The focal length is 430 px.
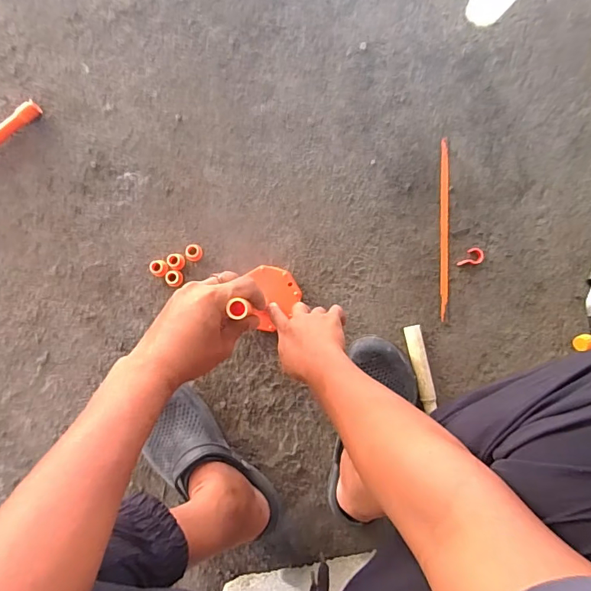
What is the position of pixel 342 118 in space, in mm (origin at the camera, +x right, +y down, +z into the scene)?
(79, -296, 727)

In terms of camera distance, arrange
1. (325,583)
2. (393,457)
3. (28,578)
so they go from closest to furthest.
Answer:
(28,578) → (393,457) → (325,583)

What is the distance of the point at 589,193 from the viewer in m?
0.717

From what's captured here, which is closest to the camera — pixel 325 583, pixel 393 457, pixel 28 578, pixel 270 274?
pixel 28 578

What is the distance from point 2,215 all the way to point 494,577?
816mm

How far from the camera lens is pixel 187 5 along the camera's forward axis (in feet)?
2.393

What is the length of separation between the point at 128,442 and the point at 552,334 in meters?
0.674

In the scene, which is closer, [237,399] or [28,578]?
[28,578]

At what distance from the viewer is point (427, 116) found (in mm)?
723

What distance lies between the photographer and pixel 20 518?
270 millimetres

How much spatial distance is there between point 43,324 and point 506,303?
76.3cm

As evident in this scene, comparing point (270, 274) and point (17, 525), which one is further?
point (270, 274)

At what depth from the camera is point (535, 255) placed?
2.348 feet

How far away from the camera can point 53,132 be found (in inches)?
28.41

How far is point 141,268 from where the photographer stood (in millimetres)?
722

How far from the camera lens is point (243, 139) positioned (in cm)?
72.7

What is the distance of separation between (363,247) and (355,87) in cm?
27.2

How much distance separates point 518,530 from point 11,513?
0.308 meters

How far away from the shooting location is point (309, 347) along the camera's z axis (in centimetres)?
52.6

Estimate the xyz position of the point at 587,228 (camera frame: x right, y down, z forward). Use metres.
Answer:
(0.481, -0.110, 0.715)

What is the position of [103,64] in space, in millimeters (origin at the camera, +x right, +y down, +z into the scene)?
(-323, -388, 730)

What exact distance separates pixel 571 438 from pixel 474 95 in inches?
24.84
